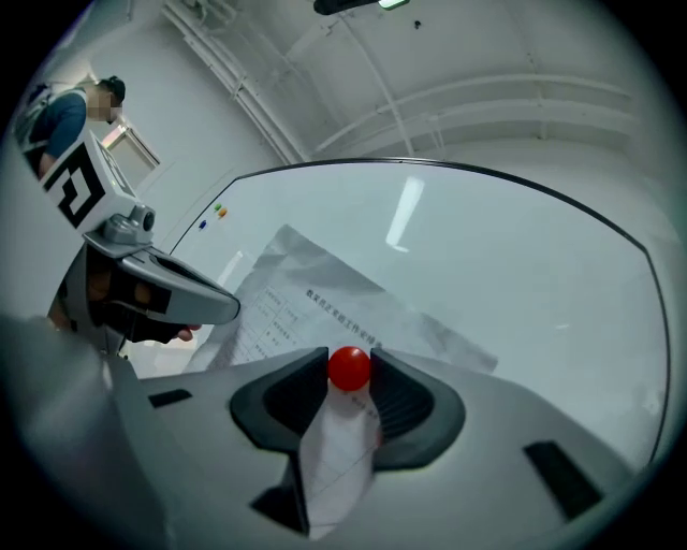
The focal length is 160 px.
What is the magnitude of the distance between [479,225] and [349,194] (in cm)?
17.0

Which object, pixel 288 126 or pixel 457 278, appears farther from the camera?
pixel 288 126

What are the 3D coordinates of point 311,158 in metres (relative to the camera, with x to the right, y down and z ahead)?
(-0.401, -1.338, 1.663)

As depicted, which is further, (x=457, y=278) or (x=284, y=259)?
(x=284, y=259)

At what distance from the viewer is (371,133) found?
1.448 metres

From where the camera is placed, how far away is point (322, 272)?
6.52 inches

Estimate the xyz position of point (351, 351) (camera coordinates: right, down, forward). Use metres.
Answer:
(0.004, 0.057, 0.108)

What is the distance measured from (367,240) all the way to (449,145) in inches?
78.71

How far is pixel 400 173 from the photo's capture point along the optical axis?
21.7 cm

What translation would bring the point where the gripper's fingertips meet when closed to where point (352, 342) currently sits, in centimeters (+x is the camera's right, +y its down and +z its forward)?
(1.2, 0.3, 1.7)

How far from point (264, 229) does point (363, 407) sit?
0.263m

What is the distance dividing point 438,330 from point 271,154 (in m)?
2.239

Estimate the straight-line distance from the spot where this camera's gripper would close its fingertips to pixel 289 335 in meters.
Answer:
0.057

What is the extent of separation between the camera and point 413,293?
0.420ft

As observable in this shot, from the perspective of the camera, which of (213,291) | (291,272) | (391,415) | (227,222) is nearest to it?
(391,415)

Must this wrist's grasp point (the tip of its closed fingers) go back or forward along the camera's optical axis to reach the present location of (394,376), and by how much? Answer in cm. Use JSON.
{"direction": "back", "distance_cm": 2.8}

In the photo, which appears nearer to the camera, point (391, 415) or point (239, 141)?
point (391, 415)

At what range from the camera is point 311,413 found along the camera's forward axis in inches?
3.22

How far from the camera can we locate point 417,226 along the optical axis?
0.528 feet

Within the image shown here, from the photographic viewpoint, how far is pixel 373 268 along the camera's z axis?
0.151 m

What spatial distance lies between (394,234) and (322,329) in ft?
0.385

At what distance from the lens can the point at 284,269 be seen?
0.593ft

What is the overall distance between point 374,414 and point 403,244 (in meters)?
0.147

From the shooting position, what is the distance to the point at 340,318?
5.36 inches

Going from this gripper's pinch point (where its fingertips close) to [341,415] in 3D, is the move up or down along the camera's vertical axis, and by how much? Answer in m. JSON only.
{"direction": "down", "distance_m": 0.054}

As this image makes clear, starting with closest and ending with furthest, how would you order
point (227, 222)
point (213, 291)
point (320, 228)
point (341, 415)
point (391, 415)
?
point (391, 415) < point (341, 415) < point (213, 291) < point (320, 228) < point (227, 222)

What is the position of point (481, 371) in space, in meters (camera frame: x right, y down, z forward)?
(0.097, 0.071, 0.084)
